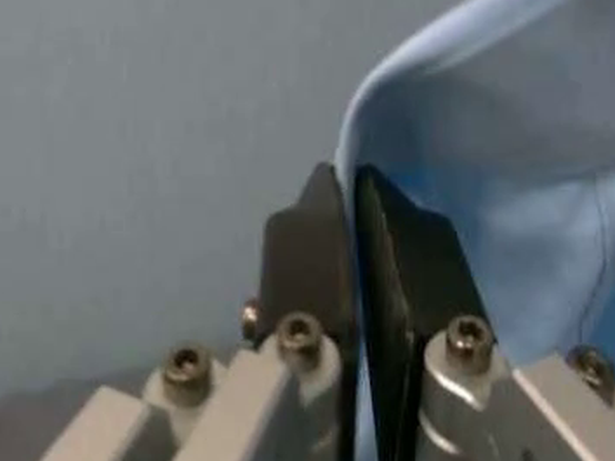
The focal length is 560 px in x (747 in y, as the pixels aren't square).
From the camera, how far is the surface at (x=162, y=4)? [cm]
The depth is 46.1 cm.
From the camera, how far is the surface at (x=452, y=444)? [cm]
The depth is 9.5 cm.
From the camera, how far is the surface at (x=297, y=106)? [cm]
The depth is 50.2 cm.
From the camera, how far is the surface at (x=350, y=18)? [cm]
The depth is 48.9 cm.
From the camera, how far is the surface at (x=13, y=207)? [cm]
The depth is 48.2 cm.
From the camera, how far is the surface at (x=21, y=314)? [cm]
The depth is 50.7 cm.
